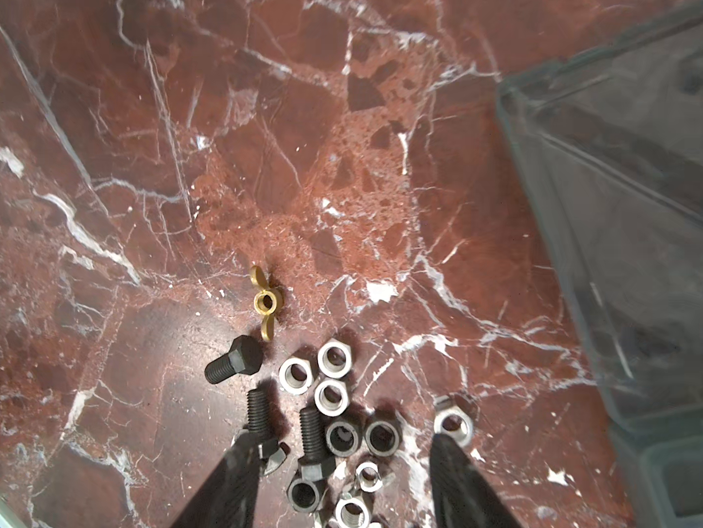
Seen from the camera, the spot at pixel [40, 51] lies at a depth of 28.1 centimeters.
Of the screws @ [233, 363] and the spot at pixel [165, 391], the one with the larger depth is the spot at pixel [165, 391].
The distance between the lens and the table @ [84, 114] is 27.7 centimeters.
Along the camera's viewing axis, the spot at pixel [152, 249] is 26.7 centimeters out.
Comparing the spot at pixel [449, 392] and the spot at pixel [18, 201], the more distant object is the spot at pixel [18, 201].
